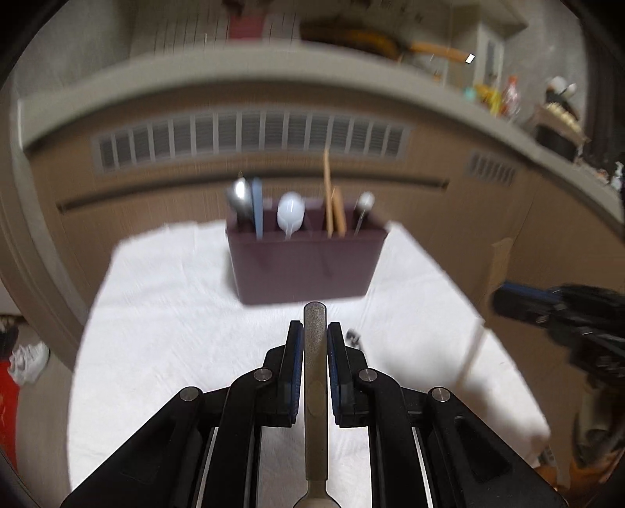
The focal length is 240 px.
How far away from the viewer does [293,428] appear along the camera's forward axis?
185 millimetres

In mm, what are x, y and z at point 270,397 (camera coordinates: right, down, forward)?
(-15, 46, 73)

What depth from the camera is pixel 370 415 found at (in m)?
0.067

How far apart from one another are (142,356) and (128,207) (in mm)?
280

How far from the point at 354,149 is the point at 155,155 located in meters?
0.340

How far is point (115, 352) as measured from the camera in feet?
0.669

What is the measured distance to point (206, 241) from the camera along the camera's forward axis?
38.6 cm

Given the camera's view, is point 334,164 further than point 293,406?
Yes

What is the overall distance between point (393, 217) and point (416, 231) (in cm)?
9.0

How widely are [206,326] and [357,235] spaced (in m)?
0.206

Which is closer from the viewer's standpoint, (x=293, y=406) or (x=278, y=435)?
(x=293, y=406)

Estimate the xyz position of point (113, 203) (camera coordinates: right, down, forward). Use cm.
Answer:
(-36.8, -11.2, 31.6)

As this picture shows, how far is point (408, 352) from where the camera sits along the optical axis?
0.866 ft

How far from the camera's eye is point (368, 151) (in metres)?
0.396

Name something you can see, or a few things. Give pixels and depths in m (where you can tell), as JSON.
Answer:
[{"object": "maroon utensil caddy", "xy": [305, 262], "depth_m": 0.266}, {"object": "metal spoon", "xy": [315, 391]}]

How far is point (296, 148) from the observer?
363 mm

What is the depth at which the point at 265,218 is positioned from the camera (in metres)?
0.300

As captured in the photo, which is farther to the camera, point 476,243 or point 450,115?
point 476,243
